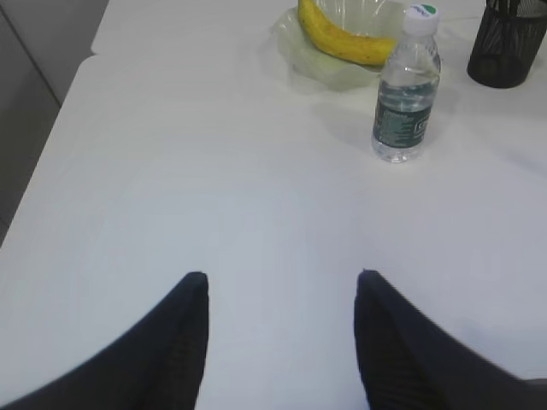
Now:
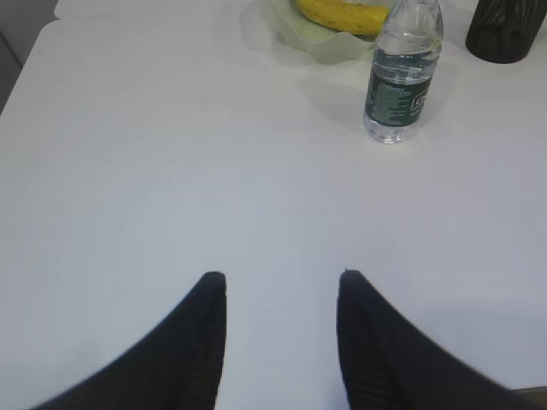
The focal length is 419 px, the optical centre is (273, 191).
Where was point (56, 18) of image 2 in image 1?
[93, 53]
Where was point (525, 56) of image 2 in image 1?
[523, 82]
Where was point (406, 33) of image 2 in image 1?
[407, 68]
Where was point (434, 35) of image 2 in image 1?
[432, 69]
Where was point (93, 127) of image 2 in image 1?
[129, 152]
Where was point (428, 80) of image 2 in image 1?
[429, 108]
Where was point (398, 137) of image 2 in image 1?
[404, 157]
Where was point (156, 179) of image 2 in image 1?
[186, 198]
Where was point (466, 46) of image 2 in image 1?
[467, 73]
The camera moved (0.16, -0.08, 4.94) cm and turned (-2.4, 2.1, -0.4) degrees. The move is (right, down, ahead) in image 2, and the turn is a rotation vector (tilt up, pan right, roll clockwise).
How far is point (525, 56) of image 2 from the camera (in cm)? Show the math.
Match in image 1: (523, 82)
Lens distortion: small
With the camera's turn undone = (523, 82) rotated by (2.4, -2.1, 0.4) degrees = (506, 67)
Parallax in x = 506 - 525 = -19 px
Pixels from centre = 506 - 273 = 233 px
Depth = (focal length * move right - pixels from centre * move ahead) / parallax = (419 * 0.16 - 233 * 4.94) / (-19) = (67.04 - 1151.02) / (-19) = -1083.98 / (-19) = 57.1 cm
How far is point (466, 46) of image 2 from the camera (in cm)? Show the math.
Match in image 1: (467, 73)
Lens distortion: small
With the camera's turn undone = (467, 73) rotated by (2.4, -2.1, 0.4) degrees = (452, 57)
Parallax in x = 452 - 466 = -14 px
Pixels from centre = 452 - 273 = 179 px
Depth = (focal length * move right - pixels from centre * move ahead) / parallax = (419 * 0.16 - 179 * 4.94) / (-14) = (67.04 - 884.26) / (-14) = -817.22 / (-14) = 58.4 cm
